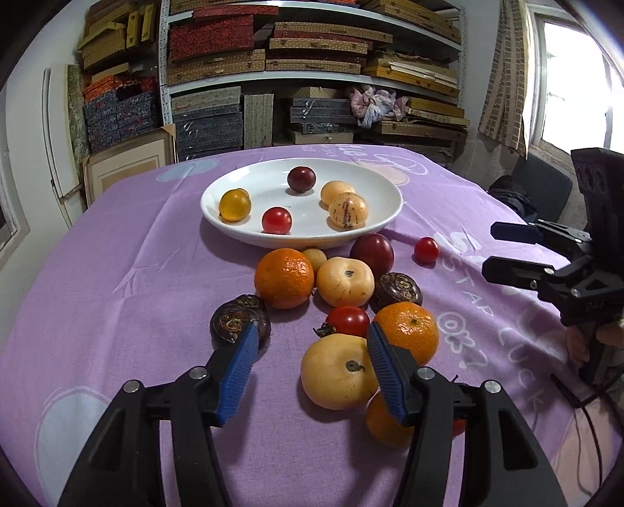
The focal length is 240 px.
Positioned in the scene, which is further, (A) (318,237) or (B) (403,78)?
(B) (403,78)

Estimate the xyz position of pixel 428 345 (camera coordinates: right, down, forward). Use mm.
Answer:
(67, 47, 124)

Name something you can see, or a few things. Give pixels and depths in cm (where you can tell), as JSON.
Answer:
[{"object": "white oval plate", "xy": [374, 229], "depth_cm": 21.7}, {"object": "cable", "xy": [591, 426]}, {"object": "framed panel", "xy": [125, 163], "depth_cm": 92.1}, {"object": "lone red tomato", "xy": [426, 250], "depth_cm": 22.5}]

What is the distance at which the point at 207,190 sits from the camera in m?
0.283

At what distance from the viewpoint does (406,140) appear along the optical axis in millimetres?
1273

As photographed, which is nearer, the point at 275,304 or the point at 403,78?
the point at 275,304

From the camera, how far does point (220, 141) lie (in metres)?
1.143

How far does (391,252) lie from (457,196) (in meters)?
0.322

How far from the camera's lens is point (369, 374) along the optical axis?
4.41 inches

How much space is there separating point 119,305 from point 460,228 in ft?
1.428

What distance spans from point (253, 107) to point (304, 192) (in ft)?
3.632

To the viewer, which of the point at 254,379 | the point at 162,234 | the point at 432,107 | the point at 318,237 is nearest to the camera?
the point at 254,379

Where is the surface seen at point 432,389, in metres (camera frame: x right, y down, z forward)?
(0.039, 0.040, 0.064)

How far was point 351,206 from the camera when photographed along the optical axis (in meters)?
0.244

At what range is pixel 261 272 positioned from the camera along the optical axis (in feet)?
0.564

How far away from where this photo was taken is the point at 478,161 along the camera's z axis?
1.292 m

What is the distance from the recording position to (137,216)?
0.315 m

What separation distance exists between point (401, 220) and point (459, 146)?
5.598 ft
